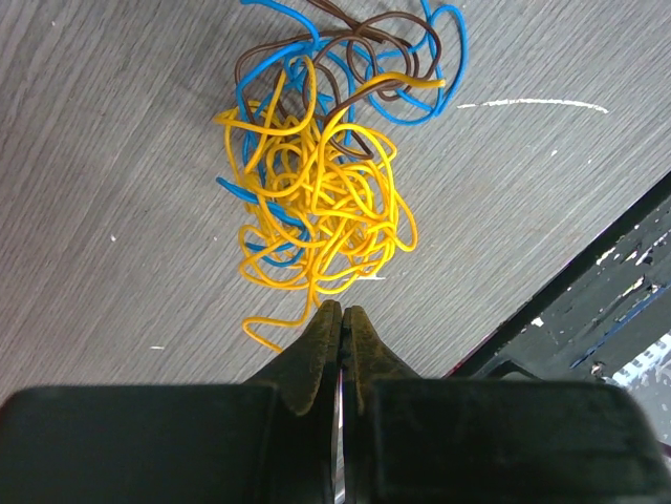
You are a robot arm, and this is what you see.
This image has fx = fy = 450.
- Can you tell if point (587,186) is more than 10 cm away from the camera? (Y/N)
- Y
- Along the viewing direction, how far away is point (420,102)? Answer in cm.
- about 20.0 cm
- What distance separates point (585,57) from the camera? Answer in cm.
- about 20.3 cm
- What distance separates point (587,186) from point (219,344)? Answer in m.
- about 0.220 m
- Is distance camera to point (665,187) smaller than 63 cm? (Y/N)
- Y
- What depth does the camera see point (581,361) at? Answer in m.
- about 0.316 m
